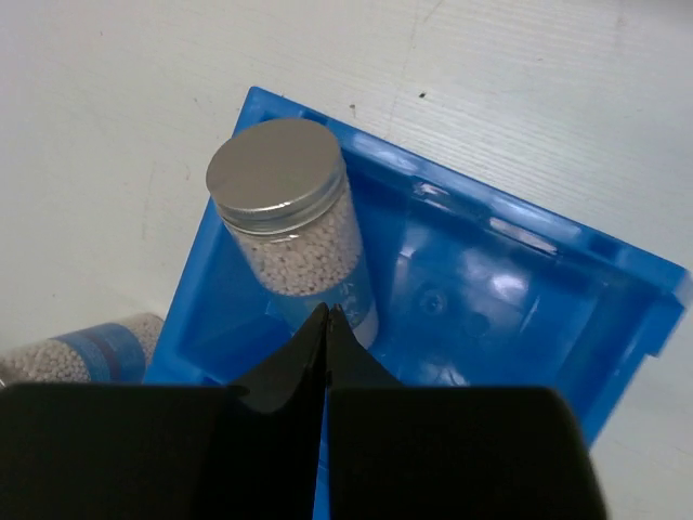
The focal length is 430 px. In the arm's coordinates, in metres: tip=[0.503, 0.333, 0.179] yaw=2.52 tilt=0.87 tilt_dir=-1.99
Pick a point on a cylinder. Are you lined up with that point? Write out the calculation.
Cylinder: at (277, 183)
Where the gripper would land if lowered vertically: (376, 288)
Gap right in the picture ≈ -0.024 m
Gap up in the picture ≈ 0.048 m
Picture right, in the arm's axes = (cos(yaw), sin(yaw)) = (cos(2.52), sin(2.52)) = (-0.813, 0.582)
Picture up, in the arm's axes = (-sin(yaw), cos(yaw)) = (-0.582, -0.813)
Move = gap right * picture right + gap up * picture up = -0.024 * (-0.813, 0.582) + 0.048 * (-0.582, -0.813) = (-0.008, -0.053) m
Target = tip + move = (0.503, 0.333) + (-0.008, -0.053) = (0.495, 0.280) m
Length of the move = sqrt((-0.008)^2 + (-0.053)^2) = 0.054 m
Lined up (within 0.02 m)? 0.054 >= 0.02, so no
